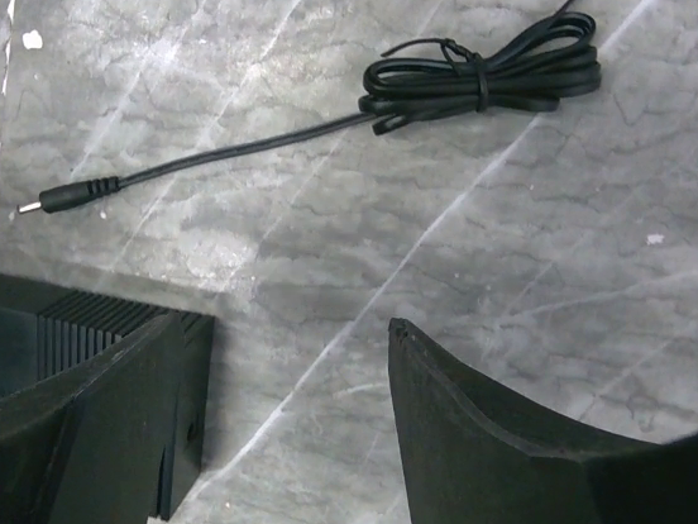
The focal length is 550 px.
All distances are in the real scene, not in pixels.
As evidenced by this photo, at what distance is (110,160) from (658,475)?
0.177 meters

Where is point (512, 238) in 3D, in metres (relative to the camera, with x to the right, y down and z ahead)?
(0.049, -0.007, 0.170)

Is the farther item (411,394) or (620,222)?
(620,222)

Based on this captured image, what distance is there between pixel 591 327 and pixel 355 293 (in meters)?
0.073

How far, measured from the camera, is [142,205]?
0.180 metres

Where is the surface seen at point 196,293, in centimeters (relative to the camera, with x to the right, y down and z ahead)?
(-5.3, 1.1, 18.7)

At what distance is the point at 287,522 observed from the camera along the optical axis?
0.207 meters

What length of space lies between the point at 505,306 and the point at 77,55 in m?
0.158

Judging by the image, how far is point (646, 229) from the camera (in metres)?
0.166

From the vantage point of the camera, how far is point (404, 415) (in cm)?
12.4

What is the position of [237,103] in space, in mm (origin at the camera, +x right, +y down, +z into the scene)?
(-35, -49, 168)

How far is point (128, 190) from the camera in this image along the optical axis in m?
0.180

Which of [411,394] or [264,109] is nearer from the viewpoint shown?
[411,394]

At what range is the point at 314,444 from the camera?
7.76 inches

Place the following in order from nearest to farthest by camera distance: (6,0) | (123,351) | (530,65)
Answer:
(123,351) → (530,65) → (6,0)

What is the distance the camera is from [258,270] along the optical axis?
18.2cm

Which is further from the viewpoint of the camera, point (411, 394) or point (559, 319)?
point (559, 319)

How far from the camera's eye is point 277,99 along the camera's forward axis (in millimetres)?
167

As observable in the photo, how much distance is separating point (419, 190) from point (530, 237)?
0.118 ft

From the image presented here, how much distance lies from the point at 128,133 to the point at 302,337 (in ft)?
0.293

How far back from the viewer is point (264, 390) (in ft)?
0.635

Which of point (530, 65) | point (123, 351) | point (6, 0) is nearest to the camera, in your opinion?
point (123, 351)

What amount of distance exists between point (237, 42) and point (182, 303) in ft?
0.289
